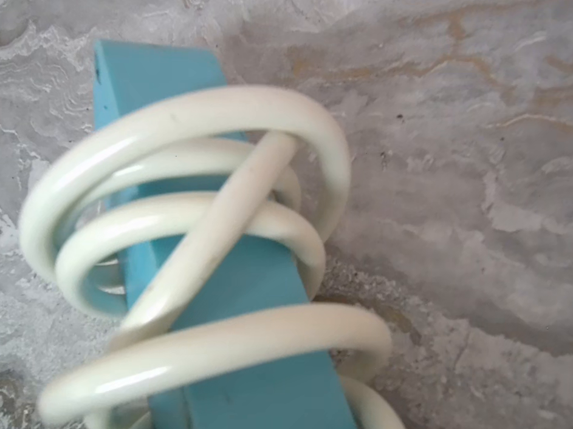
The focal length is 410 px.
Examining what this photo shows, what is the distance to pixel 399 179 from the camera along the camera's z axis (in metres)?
0.13

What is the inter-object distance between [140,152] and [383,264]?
7.9cm

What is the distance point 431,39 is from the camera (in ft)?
0.46

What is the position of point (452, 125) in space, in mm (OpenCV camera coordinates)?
(49, -24, 129)

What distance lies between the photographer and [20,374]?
0.568ft

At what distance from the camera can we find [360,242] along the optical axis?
0.13 meters

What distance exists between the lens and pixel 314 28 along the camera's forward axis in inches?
6.25

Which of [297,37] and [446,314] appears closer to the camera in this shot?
[446,314]

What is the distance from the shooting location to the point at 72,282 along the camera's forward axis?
85 millimetres

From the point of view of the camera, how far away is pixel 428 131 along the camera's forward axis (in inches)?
5.16

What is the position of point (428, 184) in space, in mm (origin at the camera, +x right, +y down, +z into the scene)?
(42, -8, 126)

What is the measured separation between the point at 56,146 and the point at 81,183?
15.0cm

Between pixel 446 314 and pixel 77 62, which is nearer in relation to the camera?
pixel 446 314

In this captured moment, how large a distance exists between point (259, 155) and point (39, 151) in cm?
17.8

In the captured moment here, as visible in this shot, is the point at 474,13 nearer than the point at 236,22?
Yes

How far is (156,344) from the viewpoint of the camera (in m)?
0.06

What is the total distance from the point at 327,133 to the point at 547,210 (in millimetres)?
67

